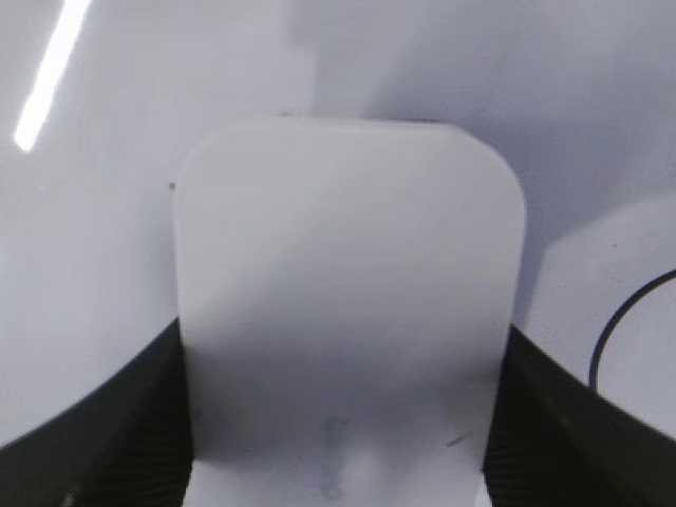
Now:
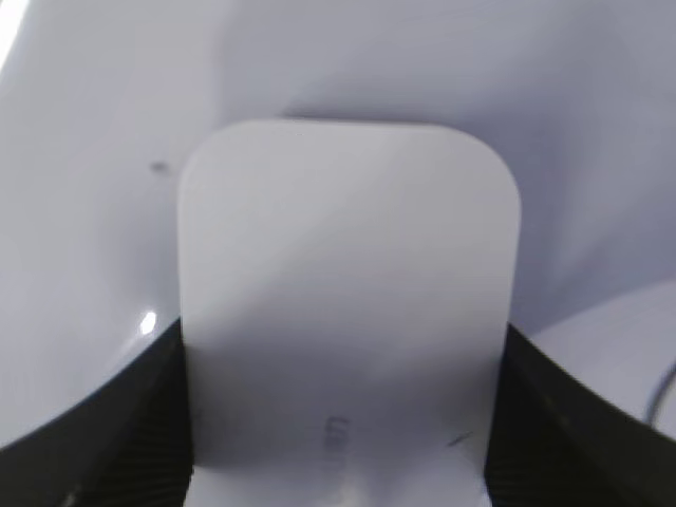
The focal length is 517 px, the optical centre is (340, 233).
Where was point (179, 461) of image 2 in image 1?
on the gripper
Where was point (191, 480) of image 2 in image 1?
moved
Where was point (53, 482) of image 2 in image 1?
on the gripper
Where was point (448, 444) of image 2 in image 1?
moved
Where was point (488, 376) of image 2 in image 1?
on the gripper
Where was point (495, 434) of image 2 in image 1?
on the gripper
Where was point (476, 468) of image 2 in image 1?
moved
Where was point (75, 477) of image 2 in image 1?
on the gripper
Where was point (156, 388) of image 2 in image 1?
on the gripper
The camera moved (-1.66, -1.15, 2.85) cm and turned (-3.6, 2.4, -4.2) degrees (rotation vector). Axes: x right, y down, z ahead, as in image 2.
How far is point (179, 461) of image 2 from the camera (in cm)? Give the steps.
Match in image 1: it moves with the camera, so can't triangulate
Estimated depth ≈ 9.6 cm
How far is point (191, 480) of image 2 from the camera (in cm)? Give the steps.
Match in image 1: it moved, so can't triangulate
Estimated depth ≈ 10.4 cm
